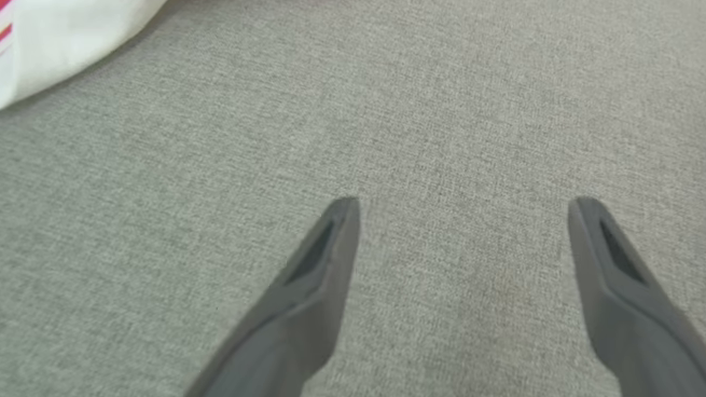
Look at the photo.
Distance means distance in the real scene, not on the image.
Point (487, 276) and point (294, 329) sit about 0.094 m from each other.
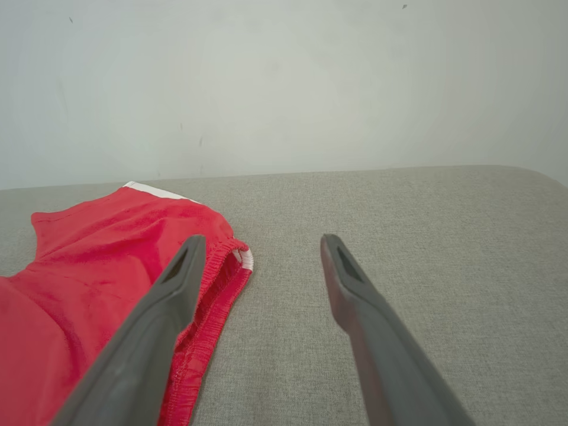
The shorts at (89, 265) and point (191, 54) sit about 0.394 m from each other.
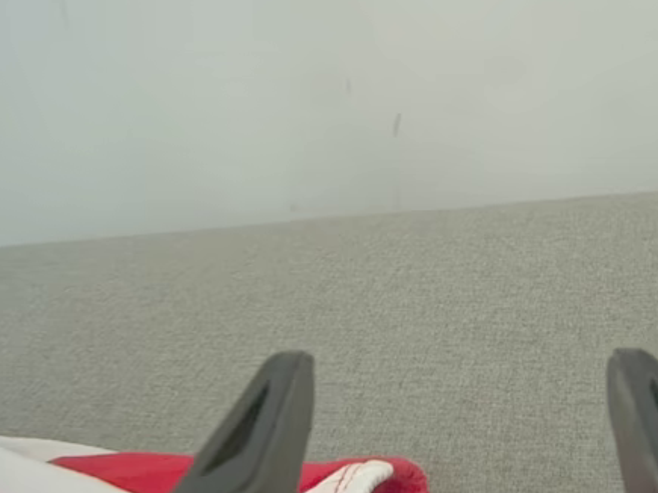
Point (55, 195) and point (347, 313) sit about 0.499 m from each other.
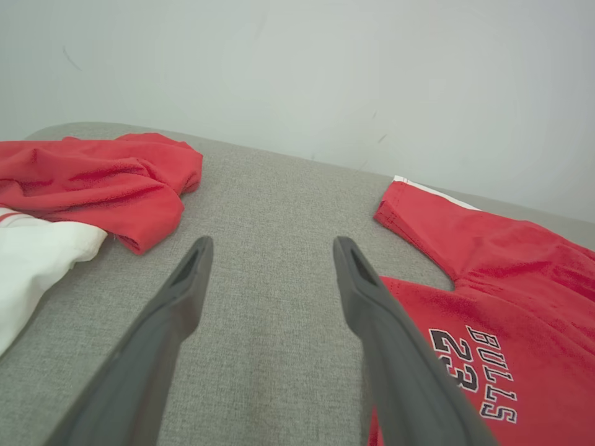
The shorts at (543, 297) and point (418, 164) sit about 0.382 m from each other.
